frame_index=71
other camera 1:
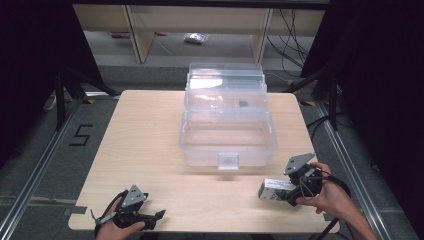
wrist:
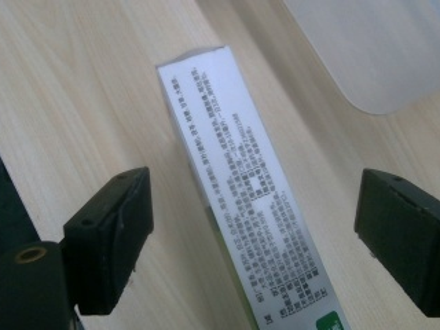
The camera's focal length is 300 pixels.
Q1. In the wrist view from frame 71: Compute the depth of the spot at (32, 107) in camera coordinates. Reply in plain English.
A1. Its depth is about 19.4 centimetres.

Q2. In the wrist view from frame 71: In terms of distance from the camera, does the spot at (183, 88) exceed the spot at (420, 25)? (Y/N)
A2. N

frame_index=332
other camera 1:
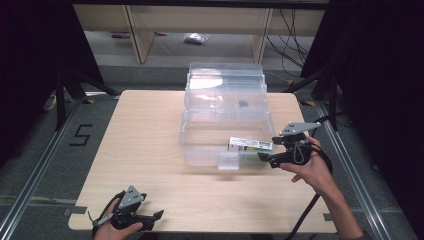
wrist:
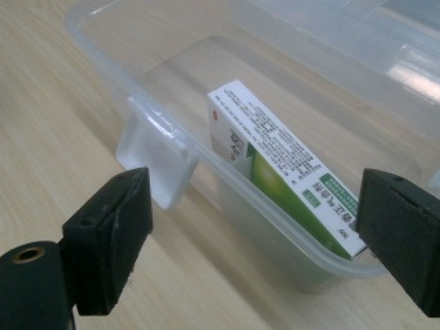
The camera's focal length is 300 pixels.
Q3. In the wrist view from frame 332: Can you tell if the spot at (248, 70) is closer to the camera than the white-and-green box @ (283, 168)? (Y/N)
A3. N

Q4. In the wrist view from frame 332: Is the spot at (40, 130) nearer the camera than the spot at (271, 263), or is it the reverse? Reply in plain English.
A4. It's the spot at (271, 263).

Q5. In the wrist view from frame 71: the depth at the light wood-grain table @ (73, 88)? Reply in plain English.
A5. 19.8 centimetres from the camera.

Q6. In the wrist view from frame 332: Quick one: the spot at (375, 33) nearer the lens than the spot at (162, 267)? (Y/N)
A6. N

